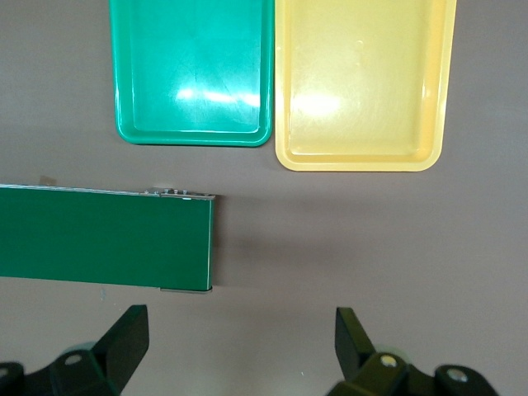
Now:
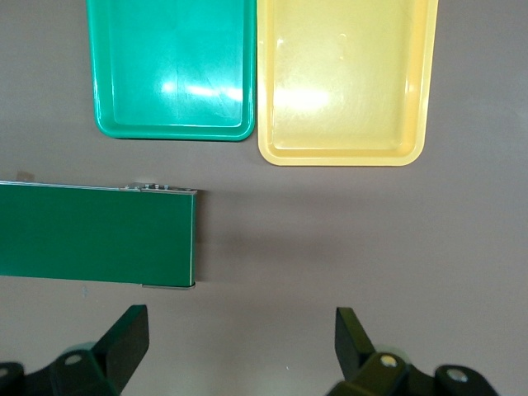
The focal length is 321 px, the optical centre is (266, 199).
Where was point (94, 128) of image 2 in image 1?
[115, 134]
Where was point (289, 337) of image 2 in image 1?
[305, 343]
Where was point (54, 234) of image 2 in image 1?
[76, 238]
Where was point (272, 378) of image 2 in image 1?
[287, 383]
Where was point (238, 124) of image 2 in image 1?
[256, 130]
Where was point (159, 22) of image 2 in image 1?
[179, 31]
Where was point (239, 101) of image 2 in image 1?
[256, 107]
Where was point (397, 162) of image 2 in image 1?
[413, 168]
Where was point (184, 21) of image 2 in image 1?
[203, 29]
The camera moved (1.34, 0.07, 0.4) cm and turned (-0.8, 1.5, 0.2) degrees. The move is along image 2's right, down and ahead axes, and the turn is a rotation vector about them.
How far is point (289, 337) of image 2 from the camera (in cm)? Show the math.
Same point in image 1: (305, 343)
Lens distortion: small
Without the rotation = (305, 343) rotated by (0.8, -1.5, -0.2) degrees = (297, 337)
Shift in x = 297 − 289 = 8 px, too small to triangulate
Estimated depth ≈ 60.2 cm
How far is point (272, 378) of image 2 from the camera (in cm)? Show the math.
Same point in image 1: (287, 383)
Lens distortion: small
Without the rotation = (287, 383) rotated by (0.8, -1.5, -0.2) degrees = (279, 377)
Shift in x = 279 − 272 = 7 px, too small to triangulate
Estimated depth ≈ 62.0 cm
